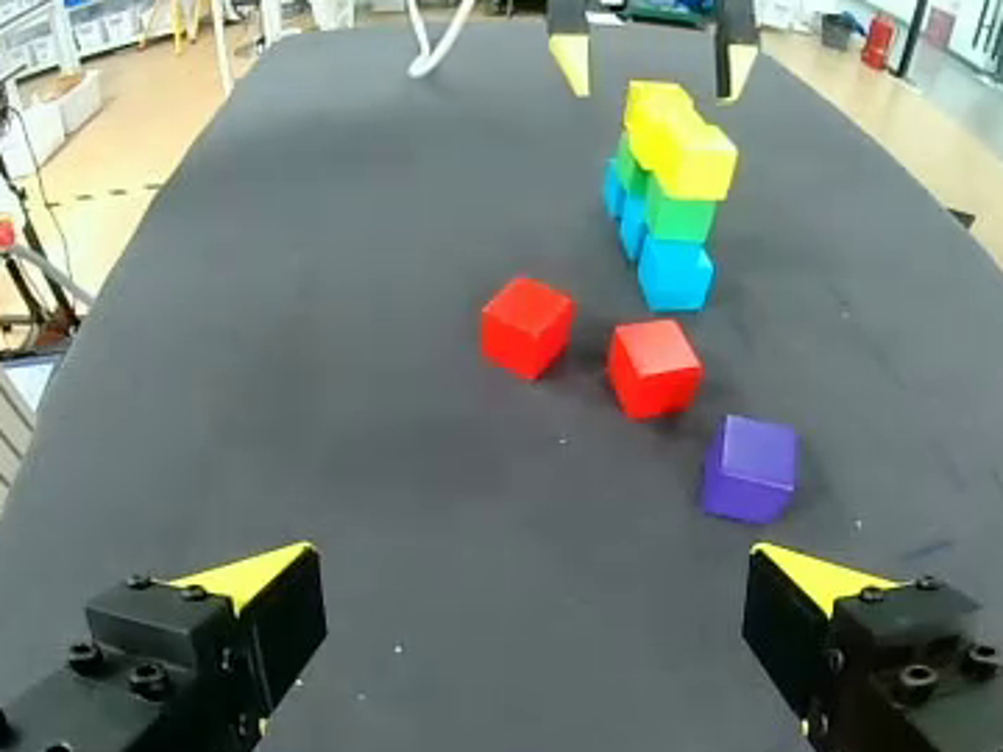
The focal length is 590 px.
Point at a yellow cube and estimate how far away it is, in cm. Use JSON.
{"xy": [700, 171], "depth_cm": 27.2}
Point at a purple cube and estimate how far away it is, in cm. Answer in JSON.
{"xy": [750, 463], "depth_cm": 20.7}
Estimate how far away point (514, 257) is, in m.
0.331
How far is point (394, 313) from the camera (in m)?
0.292
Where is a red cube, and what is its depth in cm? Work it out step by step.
Location: (653, 366)
Opposite edges: (647, 324), (662, 414)
Size in the image = sqrt((662 - 647)^2 + (414 - 324)^2) = 91 px
Actual size: about 4.0 cm
Depth = focal length * actual size / size in the image = 590 * 4.0 / 91 = 25.9 cm
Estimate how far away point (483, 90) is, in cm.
51.4
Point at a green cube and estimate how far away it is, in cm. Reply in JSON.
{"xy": [678, 221], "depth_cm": 29.2}
